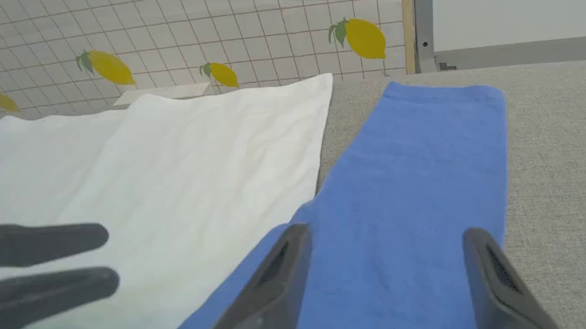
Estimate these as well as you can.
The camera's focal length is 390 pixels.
<question>Taking the point at (170, 317) as the closer one, how much farther is the point at (40, 109)?</question>
<answer>Depth difference is 93.6 cm.</answer>
<question>Taking the point at (558, 306) as the closer one, how much farther is the point at (285, 30)?</question>
<answer>Depth difference is 71.7 cm.</answer>
<question>Taking the point at (195, 193) as the closer one, how much farther is the point at (363, 5)?</question>
<answer>Depth difference is 51.9 cm.</answer>
<question>What depth does the camera see the point at (154, 244) at?</question>
<answer>25.4 cm.</answer>
